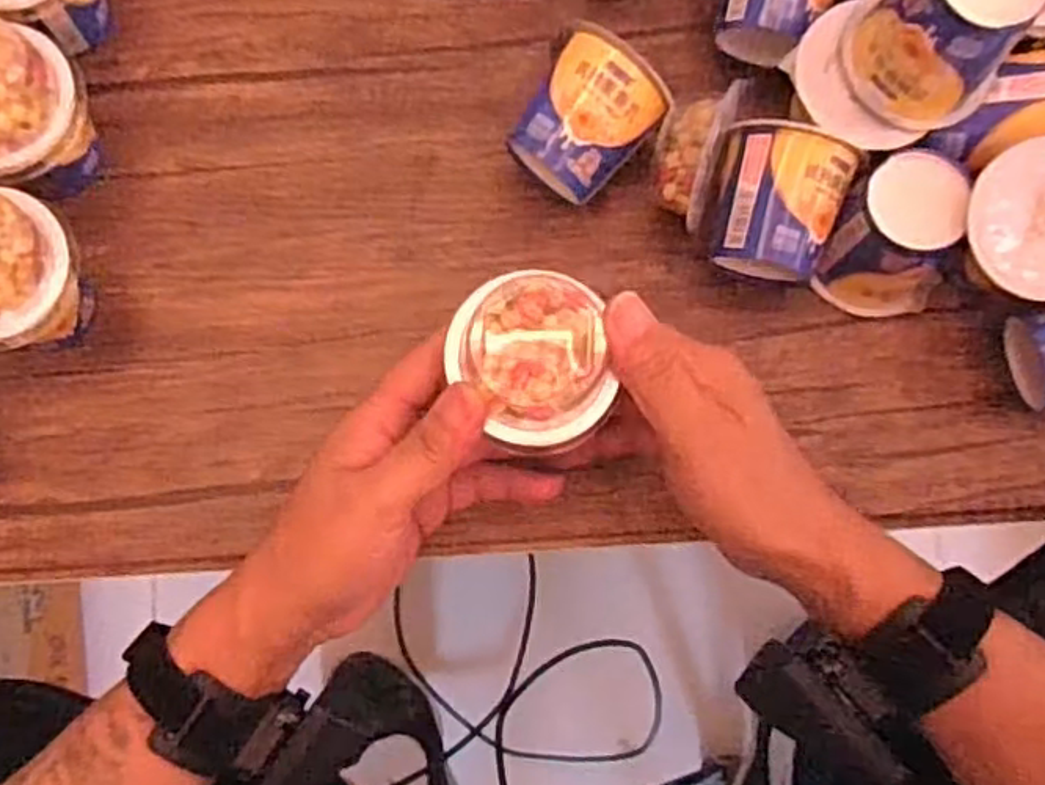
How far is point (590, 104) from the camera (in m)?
0.411
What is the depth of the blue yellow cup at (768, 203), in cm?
43.6
